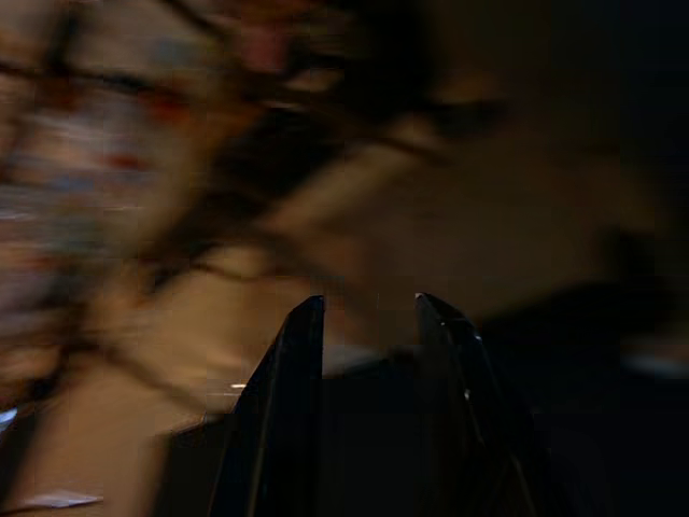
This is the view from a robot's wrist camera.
[request] How much is the distance from point (x=180, y=181) to point (x=241, y=448)?
1. 59.9 cm
2. 41.2 cm
3. 87.2 cm
[reply] 3. 87.2 cm
[request] Roughly how far is point (x=239, y=115) from point (x=250, y=103) in the actual scene?
1. 5.0 cm
2. 1.8 cm
3. 3.0 cm
[reply] 3. 3.0 cm
[request] Which one is closer up, point (x=459, y=377) or point (x=250, y=103)?
1. point (x=250, y=103)
2. point (x=459, y=377)
[reply] 2. point (x=459, y=377)
[request] Distance from point (x=498, y=379) to point (x=459, y=377)?
[reply] 0.7 cm
